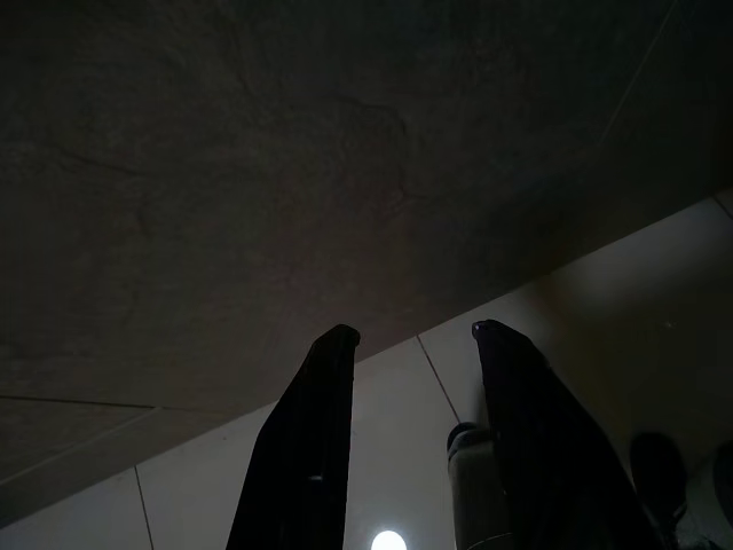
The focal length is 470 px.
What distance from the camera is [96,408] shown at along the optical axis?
0.410 meters

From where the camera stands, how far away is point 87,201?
19.5 cm

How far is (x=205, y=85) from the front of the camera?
0.558ft

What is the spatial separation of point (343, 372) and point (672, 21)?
0.960 feet

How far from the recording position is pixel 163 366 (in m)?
0.382

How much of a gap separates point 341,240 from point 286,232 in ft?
0.160

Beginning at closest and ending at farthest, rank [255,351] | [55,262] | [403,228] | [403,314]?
[55,262] → [403,228] → [255,351] → [403,314]

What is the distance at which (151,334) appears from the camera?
0.324 meters

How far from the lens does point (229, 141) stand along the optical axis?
198mm

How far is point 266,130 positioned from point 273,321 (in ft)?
0.726

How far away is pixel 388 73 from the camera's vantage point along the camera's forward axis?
0.202m

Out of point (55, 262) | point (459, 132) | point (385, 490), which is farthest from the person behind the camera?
point (385, 490)

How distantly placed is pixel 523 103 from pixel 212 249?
195mm

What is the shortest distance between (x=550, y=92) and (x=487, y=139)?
0.043m

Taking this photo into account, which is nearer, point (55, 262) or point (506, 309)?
point (55, 262)

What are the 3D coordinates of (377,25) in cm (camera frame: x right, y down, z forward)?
(0.3, -9.5, 17.8)

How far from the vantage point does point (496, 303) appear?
698 millimetres

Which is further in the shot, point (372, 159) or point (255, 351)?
point (255, 351)

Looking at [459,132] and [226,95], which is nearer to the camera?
[226,95]

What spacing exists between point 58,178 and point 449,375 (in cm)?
59.7

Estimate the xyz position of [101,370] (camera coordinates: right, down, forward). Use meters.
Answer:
(-0.199, 0.073, 0.343)

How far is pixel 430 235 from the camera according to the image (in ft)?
1.216

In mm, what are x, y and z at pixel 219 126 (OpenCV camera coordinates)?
(-61, -60, 189)
